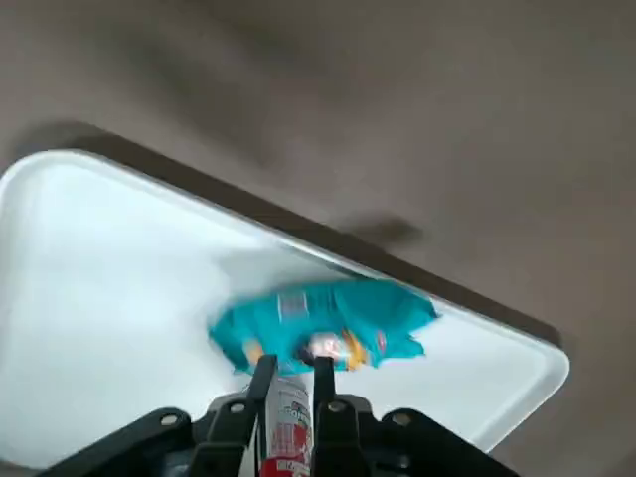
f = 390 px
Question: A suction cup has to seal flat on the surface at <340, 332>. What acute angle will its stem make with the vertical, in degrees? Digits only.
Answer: 30

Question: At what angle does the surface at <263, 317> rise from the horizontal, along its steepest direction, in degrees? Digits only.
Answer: 54

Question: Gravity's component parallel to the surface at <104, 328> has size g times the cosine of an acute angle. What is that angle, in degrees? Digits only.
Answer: 89

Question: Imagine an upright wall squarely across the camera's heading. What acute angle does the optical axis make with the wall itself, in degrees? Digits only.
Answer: 29

